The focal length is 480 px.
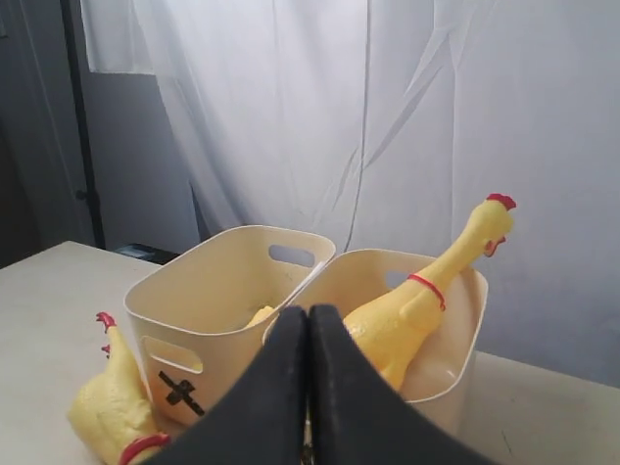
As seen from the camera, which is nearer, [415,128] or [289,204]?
[415,128]

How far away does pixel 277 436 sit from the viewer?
0.066 meters

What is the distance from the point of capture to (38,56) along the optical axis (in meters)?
1.592

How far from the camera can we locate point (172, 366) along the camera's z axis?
20.04 inches

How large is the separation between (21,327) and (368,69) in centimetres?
67.7

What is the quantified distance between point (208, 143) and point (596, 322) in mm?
768

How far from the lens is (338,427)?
69 mm

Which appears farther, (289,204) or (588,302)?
(289,204)

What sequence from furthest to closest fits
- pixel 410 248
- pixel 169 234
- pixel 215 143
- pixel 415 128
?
pixel 169 234
pixel 215 143
pixel 410 248
pixel 415 128

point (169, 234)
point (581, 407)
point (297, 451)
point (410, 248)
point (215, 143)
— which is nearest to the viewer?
point (297, 451)

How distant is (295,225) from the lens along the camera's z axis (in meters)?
0.926

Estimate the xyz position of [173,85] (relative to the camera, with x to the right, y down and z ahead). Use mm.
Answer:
(-304, -328, 1068)

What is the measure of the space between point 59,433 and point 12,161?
1688 mm

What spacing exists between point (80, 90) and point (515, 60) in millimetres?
919

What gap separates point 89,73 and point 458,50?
38.72 inches

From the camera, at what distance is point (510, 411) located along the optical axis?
0.561 metres

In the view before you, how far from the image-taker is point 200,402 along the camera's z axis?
516 mm

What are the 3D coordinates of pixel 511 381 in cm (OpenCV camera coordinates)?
(24.7, 18.2, 60.6)

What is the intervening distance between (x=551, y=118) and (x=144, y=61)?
881mm

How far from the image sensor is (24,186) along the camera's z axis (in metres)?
1.969

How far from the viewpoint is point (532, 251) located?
2.265 ft

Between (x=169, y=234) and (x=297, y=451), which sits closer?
(x=297, y=451)

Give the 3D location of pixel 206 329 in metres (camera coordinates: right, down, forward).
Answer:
(-0.141, 0.131, 0.662)
